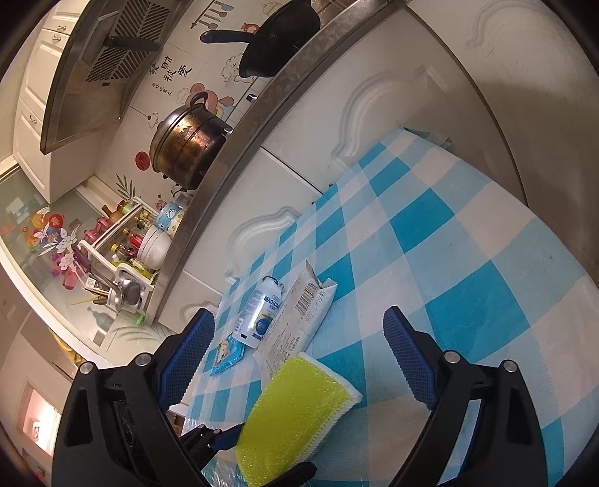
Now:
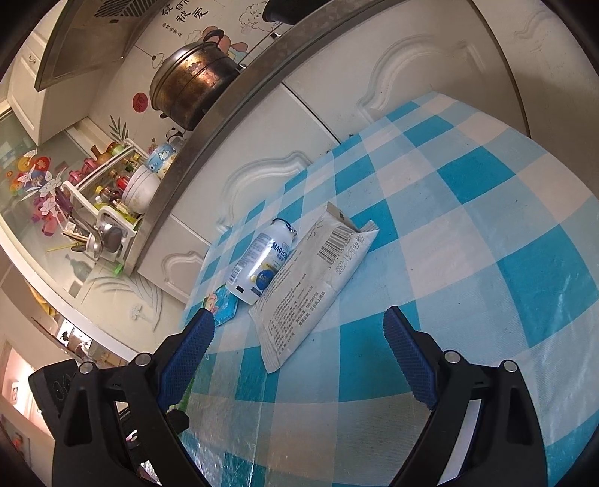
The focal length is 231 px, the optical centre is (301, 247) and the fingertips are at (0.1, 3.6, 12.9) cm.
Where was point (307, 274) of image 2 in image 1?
[289, 323]
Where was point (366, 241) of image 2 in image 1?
[327, 295]
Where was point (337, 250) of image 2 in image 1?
[307, 304]
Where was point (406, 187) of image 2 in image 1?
[365, 240]
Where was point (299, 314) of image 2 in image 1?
[283, 354]
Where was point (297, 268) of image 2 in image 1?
[283, 318]
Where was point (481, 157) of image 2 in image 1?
[427, 201]
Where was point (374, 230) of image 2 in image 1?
[333, 285]
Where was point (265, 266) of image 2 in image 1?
[261, 316]
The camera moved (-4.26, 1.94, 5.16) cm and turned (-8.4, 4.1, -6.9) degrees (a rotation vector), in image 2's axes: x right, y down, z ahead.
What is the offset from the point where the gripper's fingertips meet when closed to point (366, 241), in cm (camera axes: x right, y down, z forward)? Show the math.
Same point in image 1: (327, 295)
Lens distortion: small
With the camera's turn undone = (327, 295) rotated by (8.4, -4.1, 6.9) degrees = (306, 262)
Shift in x = 306 - 366 = -60 px
Pixels from centre = 306 - 301 = 5 px
Depth = (focal length * move right - pixels from centre * move ahead) / shift = (231 * (-4.26) - 5 * 5.16) / (-60) = (-984.06 - 25.8) / (-60) = -1009.86 / (-60) = 16.8 cm
Right of the camera ≈ 4.9 cm
Down from the camera ≈ -0.5 cm
From the fingertips = (right, down, depth) - fingertips = (4.9, -0.5, 16.8) - (0.1, 3.6, 12.9) = (4.8, -4.1, 3.9) cm
Between the fingers? no
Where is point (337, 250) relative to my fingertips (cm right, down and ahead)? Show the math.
Same point in image 1: (307, 304)
Lens distortion: small
With the camera's turn undone = (307, 304) rotated by (8.4, -4.1, 6.9) degrees = (286, 269)
Shift in x = 286 - 337 = -51 px
Pixels from centre = 286 - 301 = -15 px
Depth = (focal length * move right - pixels from centre * move ahead) / shift = (231 * (-4.26) - (-15) * 5.16) / (-51) = (-984.06 - (-77.4)) / (-51) = -906.66 / (-51) = 17.8 cm
Right of the camera = (x - centre x) * depth / focal length = (337 - 301) * 17.8 / 231 = 2.8 cm
Down from the camera = (y - centre y) * depth / focal length = (250 - 247) * 17.8 / 231 = 0.2 cm
From the fingertips = (right, down, depth) - fingertips = (2.8, 0.2, 17.8) - (0.1, 3.6, 12.9) = (2.7, -3.4, 4.9) cm
Between the fingers? no
